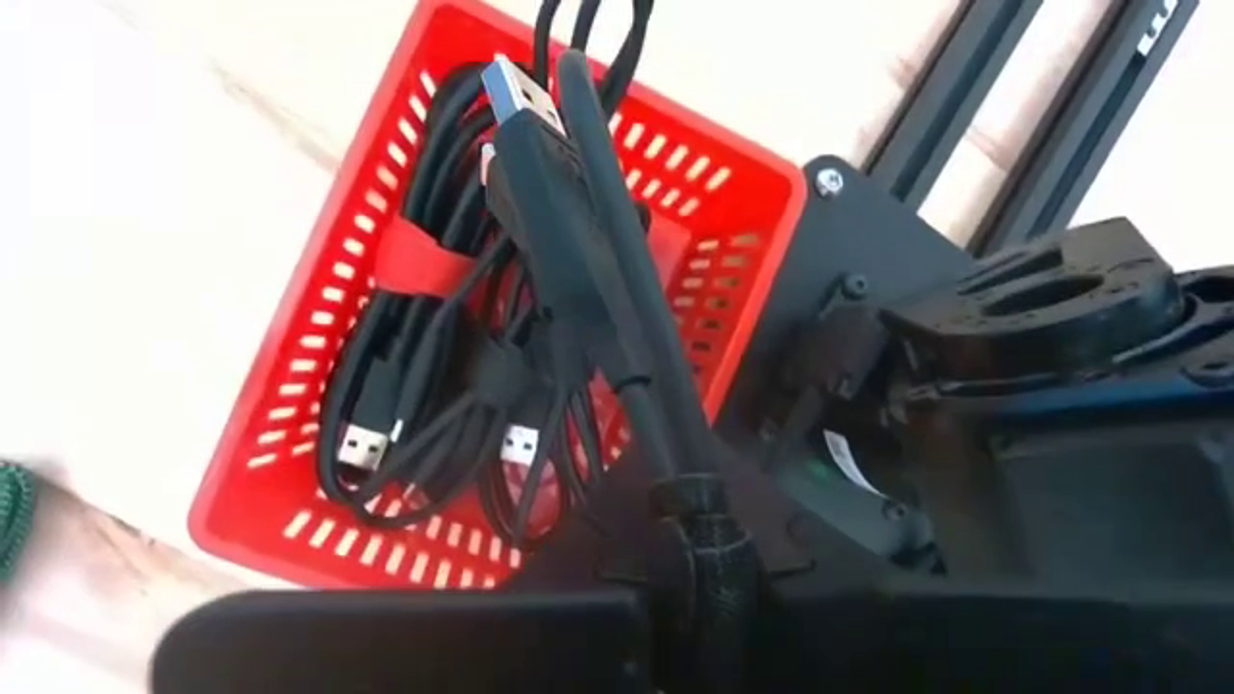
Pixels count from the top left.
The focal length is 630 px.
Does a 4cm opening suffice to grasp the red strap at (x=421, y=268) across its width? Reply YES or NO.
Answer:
YES
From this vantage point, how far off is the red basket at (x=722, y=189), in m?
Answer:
The camera is 0.189m from the red basket at (x=722, y=189).
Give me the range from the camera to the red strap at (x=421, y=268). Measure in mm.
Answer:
166mm, roughly.
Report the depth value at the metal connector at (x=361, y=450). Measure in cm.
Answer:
That's 17.2cm.
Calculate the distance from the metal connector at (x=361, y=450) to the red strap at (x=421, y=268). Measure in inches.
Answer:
Straight line: 2.1in.
